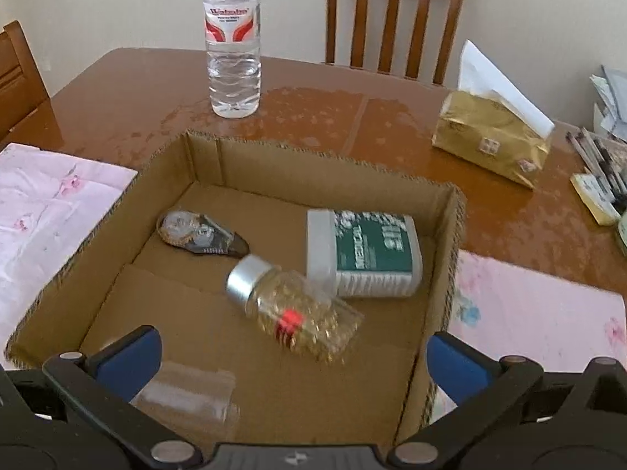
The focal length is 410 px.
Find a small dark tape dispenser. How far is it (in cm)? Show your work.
Pixel: (201, 233)
Endpoints: (199, 255), (208, 217)
Apparent span = √((208 − 199)² + (255 − 217)²) = 39 px
Physical span ≈ 3.3 cm
Distance from the camera = focal length × physical span / apparent span = 410 × 3.3 / 39 = 34.7 cm
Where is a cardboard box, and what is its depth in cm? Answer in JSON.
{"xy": [221, 166], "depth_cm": 36.7}
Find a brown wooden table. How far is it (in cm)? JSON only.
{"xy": [132, 82], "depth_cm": 55.4}
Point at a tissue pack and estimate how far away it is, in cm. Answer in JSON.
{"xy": [490, 136], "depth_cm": 39.7}
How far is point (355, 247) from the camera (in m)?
0.286
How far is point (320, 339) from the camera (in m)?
0.239
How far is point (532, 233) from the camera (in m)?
0.369
